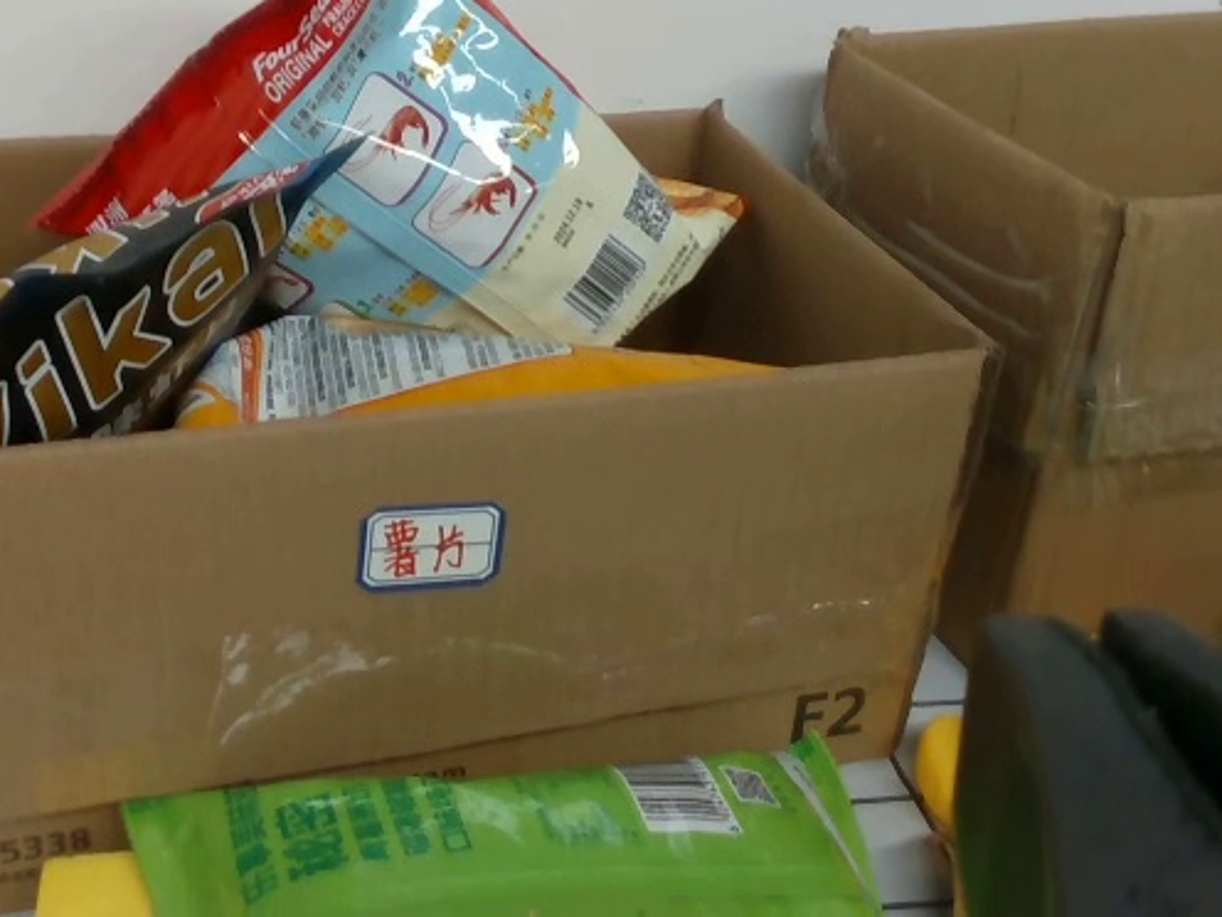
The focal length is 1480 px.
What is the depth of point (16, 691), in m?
0.366
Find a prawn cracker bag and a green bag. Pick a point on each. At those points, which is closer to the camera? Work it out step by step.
Prawn cracker bag: at (491, 208), depth ~ 47.7 cm
Green bag: at (742, 831), depth ~ 39.1 cm
Compare the depths: 39.1 < 47.7
Closer to the camera: green bag
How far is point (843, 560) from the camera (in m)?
0.430
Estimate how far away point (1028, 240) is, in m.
0.454
